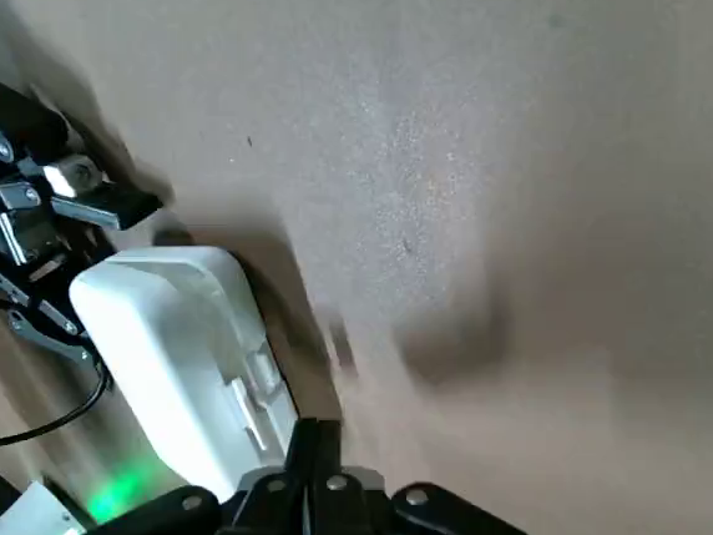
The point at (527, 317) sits 13.1 centimeters from the camera.
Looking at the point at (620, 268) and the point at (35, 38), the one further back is the point at (35, 38).
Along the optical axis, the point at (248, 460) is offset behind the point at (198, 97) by 3.7 centimeters.
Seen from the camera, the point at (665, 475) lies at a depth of 13.1 centimeters.
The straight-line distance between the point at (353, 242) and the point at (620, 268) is 7.5 centimeters.
